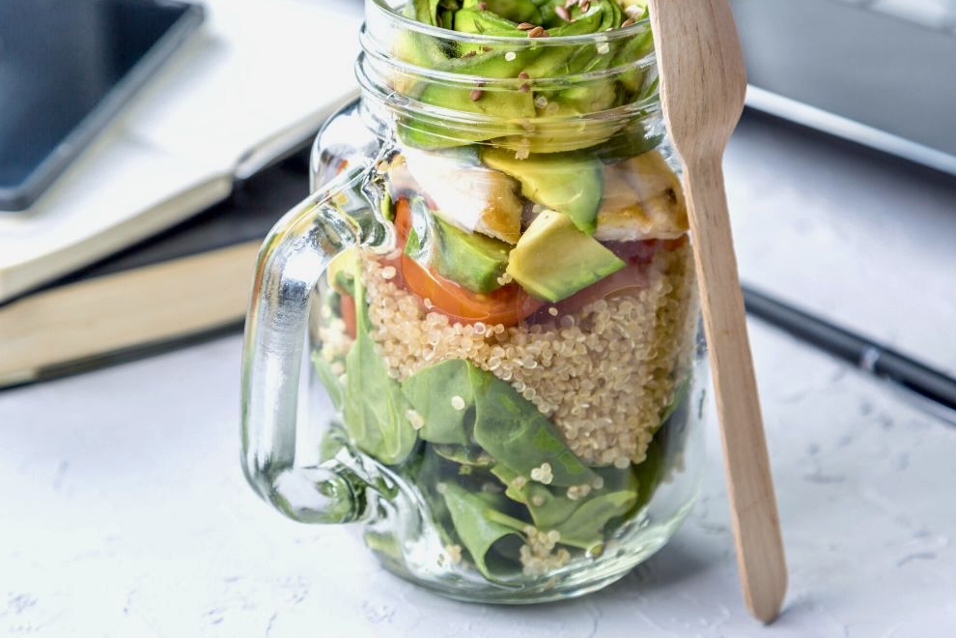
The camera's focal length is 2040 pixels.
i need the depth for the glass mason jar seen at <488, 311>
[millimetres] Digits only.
443

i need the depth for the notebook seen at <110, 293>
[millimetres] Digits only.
556

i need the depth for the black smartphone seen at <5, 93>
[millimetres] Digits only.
607

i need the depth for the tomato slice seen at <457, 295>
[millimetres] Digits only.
445

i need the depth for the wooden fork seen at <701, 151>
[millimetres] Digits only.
442

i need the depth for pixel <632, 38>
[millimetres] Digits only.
437

